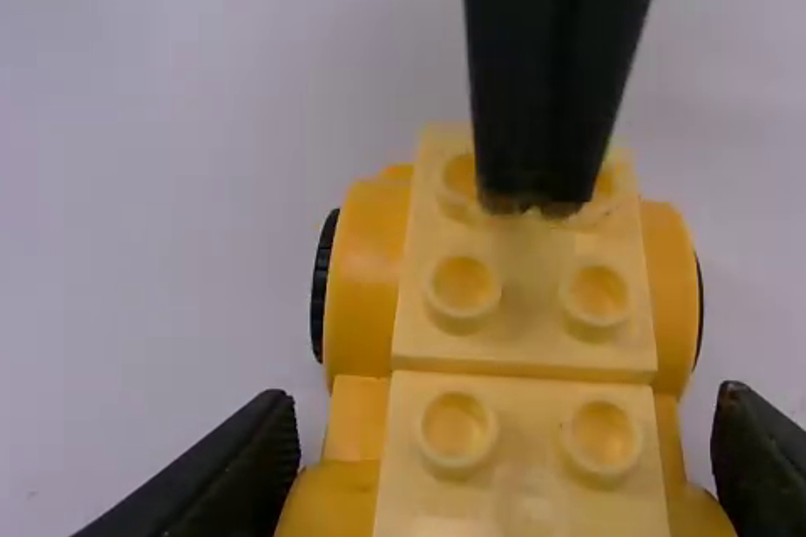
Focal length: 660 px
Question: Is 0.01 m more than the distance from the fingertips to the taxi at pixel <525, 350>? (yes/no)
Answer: no

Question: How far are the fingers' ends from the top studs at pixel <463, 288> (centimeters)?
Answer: 2.5 cm

